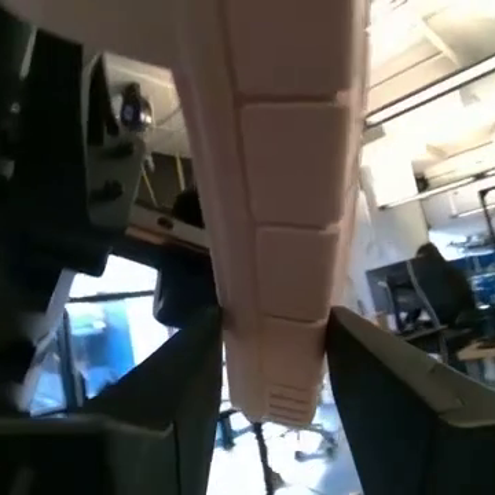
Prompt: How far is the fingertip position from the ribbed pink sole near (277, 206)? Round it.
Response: Roughly 4 centimeters.

